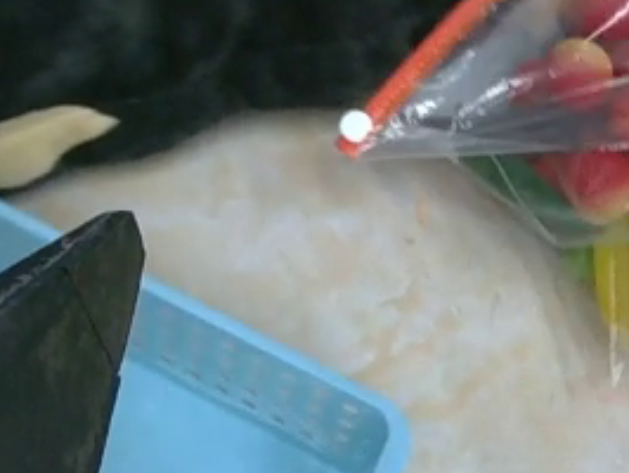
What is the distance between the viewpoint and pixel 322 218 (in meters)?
0.521

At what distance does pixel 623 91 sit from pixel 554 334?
139 millimetres

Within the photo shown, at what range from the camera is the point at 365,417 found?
396 mm

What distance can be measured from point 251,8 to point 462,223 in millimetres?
171

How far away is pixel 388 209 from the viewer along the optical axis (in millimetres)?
528

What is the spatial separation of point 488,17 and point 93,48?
0.662 feet

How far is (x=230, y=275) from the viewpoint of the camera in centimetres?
50.1

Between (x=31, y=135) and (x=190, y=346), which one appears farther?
(x=31, y=135)

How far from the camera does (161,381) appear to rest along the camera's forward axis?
464mm

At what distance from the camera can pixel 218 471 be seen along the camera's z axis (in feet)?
1.470

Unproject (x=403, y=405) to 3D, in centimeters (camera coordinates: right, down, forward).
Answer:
(4.5, 8.3, 47.5)

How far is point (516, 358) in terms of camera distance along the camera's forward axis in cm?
49.2

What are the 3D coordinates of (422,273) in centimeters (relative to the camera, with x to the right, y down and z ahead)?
(6.0, 1.9, 51.0)

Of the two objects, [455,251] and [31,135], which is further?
[455,251]

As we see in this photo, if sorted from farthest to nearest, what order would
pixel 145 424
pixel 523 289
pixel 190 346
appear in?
pixel 523 289 > pixel 145 424 > pixel 190 346

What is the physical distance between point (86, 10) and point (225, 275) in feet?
0.505

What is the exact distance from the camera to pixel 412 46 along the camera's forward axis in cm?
52.0

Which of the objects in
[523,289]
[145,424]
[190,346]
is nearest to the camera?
[190,346]

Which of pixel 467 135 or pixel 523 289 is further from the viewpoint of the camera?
pixel 523 289

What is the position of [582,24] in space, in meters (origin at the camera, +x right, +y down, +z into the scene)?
(0.143, -0.112, 0.472)

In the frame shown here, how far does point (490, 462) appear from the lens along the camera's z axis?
0.464 m

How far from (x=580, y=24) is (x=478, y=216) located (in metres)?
0.125

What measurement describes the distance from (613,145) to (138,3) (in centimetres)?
24.0
